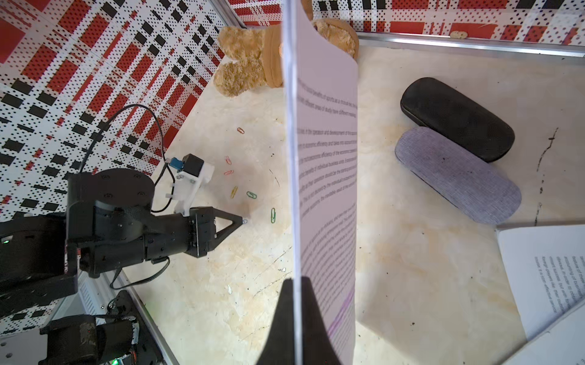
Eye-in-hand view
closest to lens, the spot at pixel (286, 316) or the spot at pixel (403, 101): the spot at pixel (286, 316)
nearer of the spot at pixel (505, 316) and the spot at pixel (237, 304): the spot at pixel (505, 316)
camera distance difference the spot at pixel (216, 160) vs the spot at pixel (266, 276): 0.145 m
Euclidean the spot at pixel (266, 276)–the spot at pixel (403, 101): 0.372 m
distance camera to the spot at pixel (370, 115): 0.393 m
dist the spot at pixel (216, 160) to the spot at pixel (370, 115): 0.369 m
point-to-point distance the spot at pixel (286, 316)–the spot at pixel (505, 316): 0.324 m
